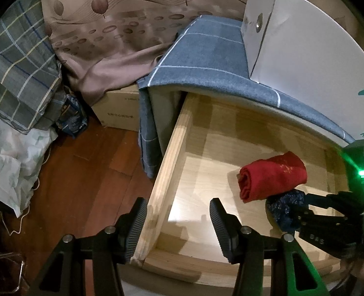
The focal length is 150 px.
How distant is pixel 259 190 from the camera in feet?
0.634

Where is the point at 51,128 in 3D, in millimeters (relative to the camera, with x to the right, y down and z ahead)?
(-661, -113, 550)

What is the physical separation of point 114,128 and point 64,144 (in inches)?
12.77

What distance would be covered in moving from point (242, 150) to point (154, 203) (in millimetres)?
188

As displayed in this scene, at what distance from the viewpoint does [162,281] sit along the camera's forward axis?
103 mm

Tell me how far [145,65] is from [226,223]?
21.39 inches

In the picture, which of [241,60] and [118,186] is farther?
[118,186]

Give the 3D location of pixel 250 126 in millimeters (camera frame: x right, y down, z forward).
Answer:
(140, -47, 288)

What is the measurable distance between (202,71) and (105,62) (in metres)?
0.533

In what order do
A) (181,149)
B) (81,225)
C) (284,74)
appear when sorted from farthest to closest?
(81,225) → (181,149) → (284,74)

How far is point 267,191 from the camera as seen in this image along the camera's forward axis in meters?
0.195

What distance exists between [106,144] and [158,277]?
65.3 cm

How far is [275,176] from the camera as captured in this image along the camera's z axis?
7.60 inches

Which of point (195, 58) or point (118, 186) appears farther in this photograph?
point (118, 186)

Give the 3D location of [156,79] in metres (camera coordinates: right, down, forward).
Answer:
(-0.024, -0.069, 0.140)

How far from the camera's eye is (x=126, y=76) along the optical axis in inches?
18.12

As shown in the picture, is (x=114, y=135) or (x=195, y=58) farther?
(x=114, y=135)

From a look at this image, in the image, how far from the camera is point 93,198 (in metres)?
0.536

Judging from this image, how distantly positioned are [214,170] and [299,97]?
0.568 feet

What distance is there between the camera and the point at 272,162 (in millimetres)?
209

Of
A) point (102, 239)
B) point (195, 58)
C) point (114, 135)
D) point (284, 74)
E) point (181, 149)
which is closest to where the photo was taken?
point (102, 239)

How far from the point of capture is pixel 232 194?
0.747 feet

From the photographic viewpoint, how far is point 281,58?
0.107 m
